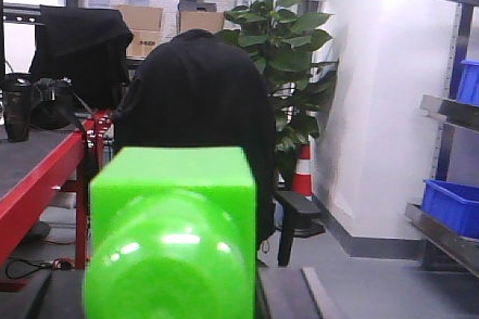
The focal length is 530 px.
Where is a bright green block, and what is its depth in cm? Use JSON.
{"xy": [168, 297], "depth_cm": 8.1}
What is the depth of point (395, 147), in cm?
267.5
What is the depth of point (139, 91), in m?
1.760
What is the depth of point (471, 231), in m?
2.221
